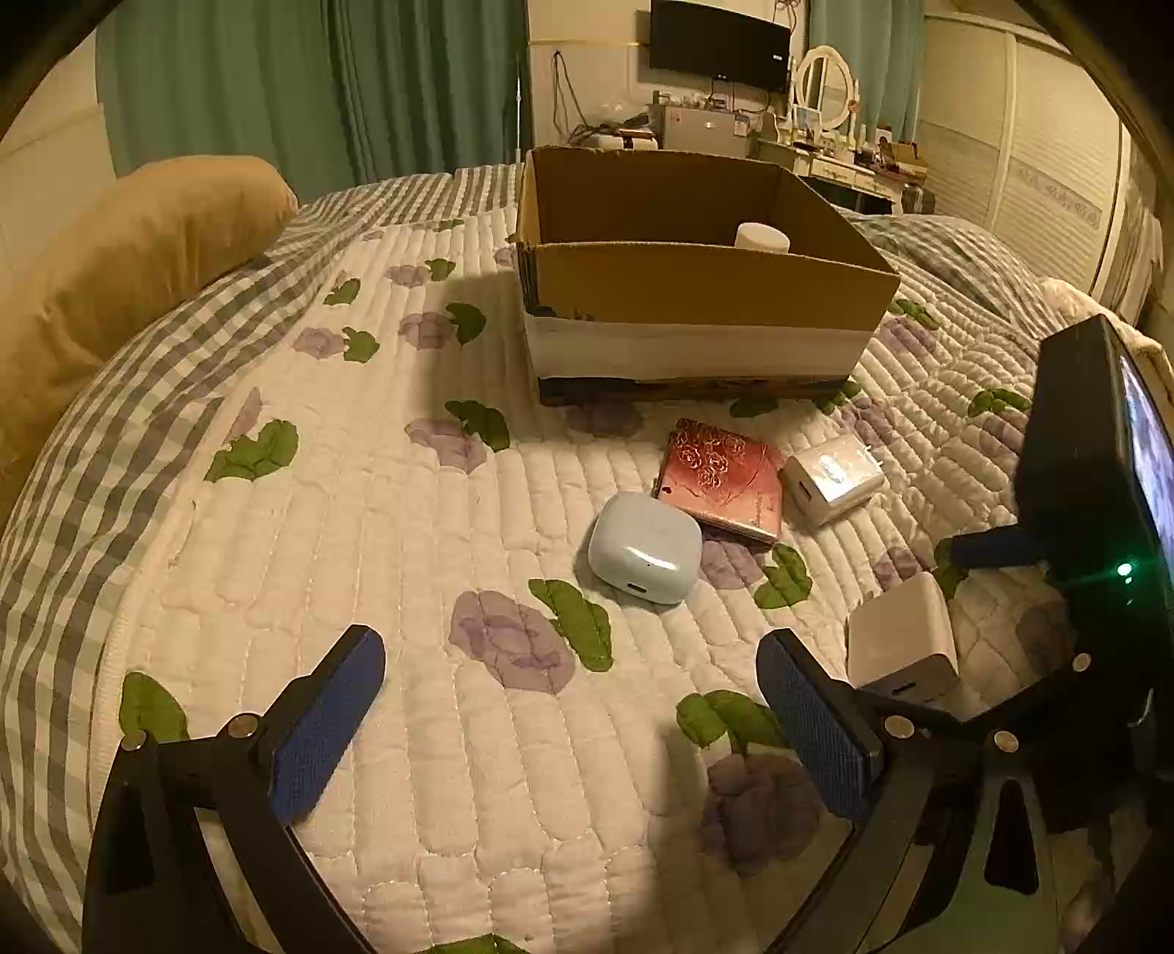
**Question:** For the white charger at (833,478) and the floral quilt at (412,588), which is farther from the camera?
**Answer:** The white charger is farther.

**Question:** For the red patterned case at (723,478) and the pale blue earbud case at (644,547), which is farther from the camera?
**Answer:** The red patterned case is farther.

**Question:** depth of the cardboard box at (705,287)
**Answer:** About 19.9 centimetres.

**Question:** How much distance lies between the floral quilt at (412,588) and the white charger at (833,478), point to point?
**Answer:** That's roughly 21.2 centimetres.

